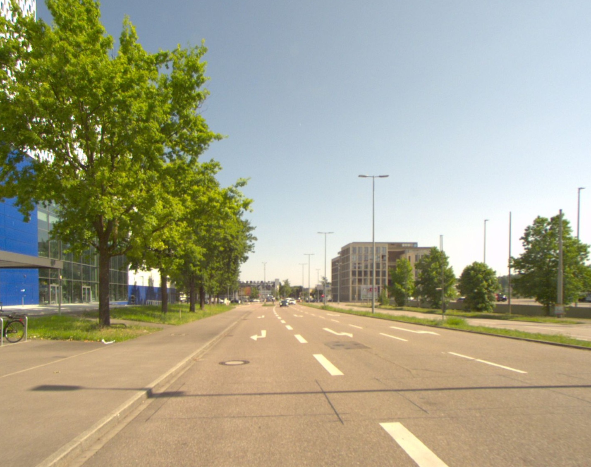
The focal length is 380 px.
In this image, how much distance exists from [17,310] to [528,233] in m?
47.7

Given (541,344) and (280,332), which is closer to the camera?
(541,344)

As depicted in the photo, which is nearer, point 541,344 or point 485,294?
point 541,344

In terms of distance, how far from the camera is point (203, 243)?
28.1m

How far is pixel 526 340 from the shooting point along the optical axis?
12.8 metres

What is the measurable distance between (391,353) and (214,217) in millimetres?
9964

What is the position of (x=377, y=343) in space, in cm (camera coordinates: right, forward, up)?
(289, 1317, -392)

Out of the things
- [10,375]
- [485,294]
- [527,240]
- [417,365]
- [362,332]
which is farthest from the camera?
[485,294]

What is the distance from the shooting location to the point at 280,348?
12.4m

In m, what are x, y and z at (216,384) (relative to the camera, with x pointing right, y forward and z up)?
(-1.62, 7.12, -3.04)

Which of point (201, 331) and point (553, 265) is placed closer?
point (201, 331)

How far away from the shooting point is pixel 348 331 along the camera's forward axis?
17812mm

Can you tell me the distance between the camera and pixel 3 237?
105 ft

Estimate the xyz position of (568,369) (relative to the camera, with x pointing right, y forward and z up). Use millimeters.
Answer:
(5847, 8281, -2970)

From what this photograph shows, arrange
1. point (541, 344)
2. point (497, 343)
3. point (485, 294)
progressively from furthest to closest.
point (485, 294) > point (497, 343) > point (541, 344)

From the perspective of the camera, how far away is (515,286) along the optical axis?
39606 millimetres

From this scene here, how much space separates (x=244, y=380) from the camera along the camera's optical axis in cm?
747

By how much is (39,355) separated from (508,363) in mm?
12175

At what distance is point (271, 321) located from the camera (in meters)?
27.5

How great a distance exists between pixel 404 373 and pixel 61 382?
23.1 ft

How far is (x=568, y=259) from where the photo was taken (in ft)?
122

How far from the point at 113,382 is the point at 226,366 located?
3.09m

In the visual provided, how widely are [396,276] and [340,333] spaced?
65133 mm
